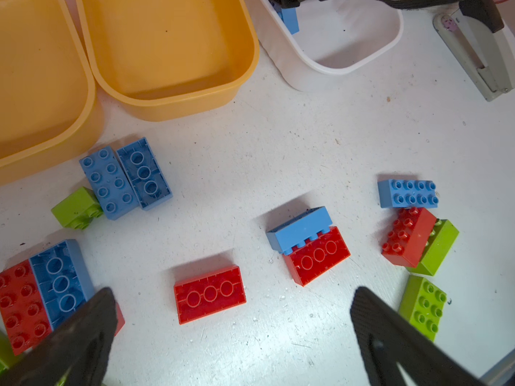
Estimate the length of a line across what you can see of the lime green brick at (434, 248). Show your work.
True size ~ 6.8 cm
Edge pixels: (419, 273), (451, 222)
Size in the image = sqrt((451 - 419)**2 + (273 - 222)**2) = 60 px
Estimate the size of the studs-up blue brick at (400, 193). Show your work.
True size ~ 6.9 cm
Edge pixels: (379, 193), (435, 193)
Size in the image = 435 - 379 = 56 px
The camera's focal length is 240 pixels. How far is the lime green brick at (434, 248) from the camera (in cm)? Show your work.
Depth = focal length * true size / size in the image = 240 * 6.8 / 60 = 27.2 cm
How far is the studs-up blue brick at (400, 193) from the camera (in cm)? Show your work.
Depth = focal length * true size / size in the image = 240 * 6.9 / 56 = 29.6 cm
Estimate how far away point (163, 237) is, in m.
0.26
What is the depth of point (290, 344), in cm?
25.3
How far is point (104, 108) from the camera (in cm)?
27.7
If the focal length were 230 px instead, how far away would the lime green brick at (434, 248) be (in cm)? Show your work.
Depth = focal length * true size / size in the image = 230 * 6.8 / 60 = 26.1 cm
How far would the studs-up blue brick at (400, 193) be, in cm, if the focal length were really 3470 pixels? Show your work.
Depth = focal length * true size / size in the image = 3470 * 6.9 / 56 = 427.6 cm
